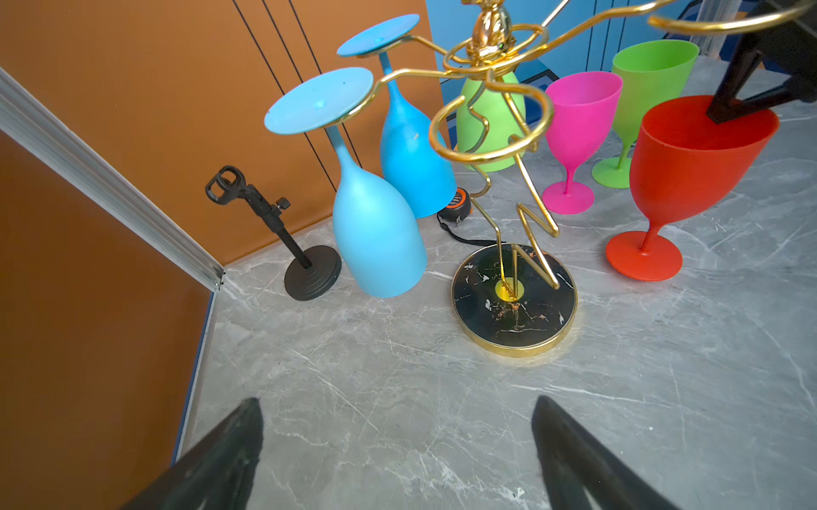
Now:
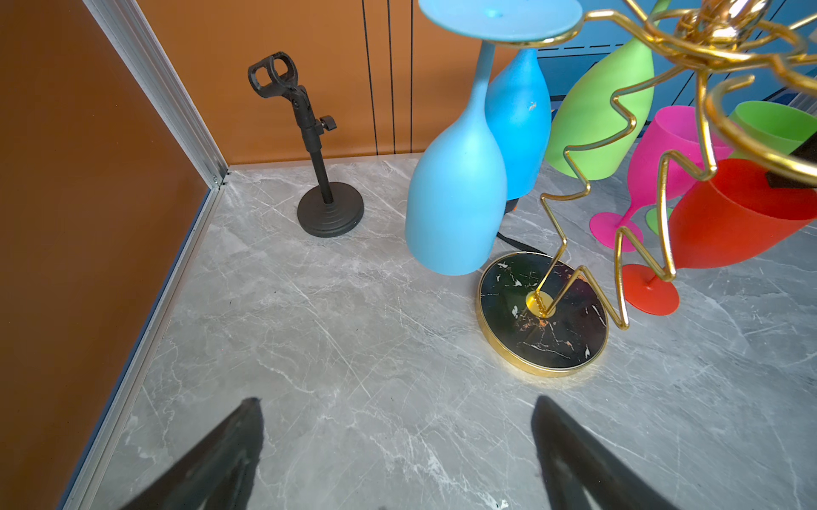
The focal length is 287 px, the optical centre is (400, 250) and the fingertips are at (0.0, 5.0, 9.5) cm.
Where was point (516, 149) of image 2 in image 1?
[422, 172]
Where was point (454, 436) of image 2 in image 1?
[460, 441]
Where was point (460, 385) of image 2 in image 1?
[456, 390]
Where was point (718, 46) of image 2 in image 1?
[491, 60]
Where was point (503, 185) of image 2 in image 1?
[405, 208]
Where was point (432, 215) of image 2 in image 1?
[354, 253]
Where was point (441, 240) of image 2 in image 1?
[372, 269]
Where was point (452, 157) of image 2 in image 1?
[347, 205]
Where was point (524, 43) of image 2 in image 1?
[338, 119]
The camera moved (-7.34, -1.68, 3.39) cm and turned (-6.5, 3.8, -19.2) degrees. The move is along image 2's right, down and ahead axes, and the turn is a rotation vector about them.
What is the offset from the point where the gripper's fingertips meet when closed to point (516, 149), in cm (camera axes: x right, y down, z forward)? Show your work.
Same point in image 1: (422, 172)
Lens distortion: small
Corrected for the turn = (422, 172) rotated by (6.5, -3.8, 19.2) degrees = (434, 146)
Shift in x = 434 − 516 = -82 px
Pixels from centre = 434 − 400 = 34 px
Depth = (focal length × move right − pixels from centre × move ahead) ÷ shift = (287 × (-7.34) − 34 × 3.39) ÷ (-82) = (-2106.58 − 115.26) ÷ (-82) = -2221.84 ÷ (-82) = 27.1 cm
Right of the camera ≈ 11.0 cm
Down from the camera ≈ -8.9 cm
Offset = (right, down, depth) − fingertips = (11.0, -8.9, 27.1) − (0.0, 5.0, 9.5) = (11.0, -13.9, 17.6) cm
Would the fingertips close on that exact spot? no
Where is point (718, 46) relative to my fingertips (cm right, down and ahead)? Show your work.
Same point in image 1: (491, 60)
Lens distortion: small
Corrected for the turn = (491, 60) rotated by (6.5, -3.8, 19.2) degrees = (542, 57)
Shift in x = 542 − 718 = -176 px
Pixels from centre = 542 − 400 = 142 px
Depth = (focal length × move right − pixels from centre × move ahead) ÷ shift = (287 × (-7.34) − 142 × 3.39) ÷ (-176) = (-2106.58 − 481.38) ÷ (-176) = -2587.96 ÷ (-176) = 14.7 cm
Right of the camera ≈ 16.4 cm
Down from the camera ≈ -9.8 cm
Offset = (right, down, depth) − fingertips = (16.4, -9.8, 14.7) − (0.0, 5.0, 9.5) = (16.4, -14.8, 5.2) cm
Would the fingertips close on that exact spot? no
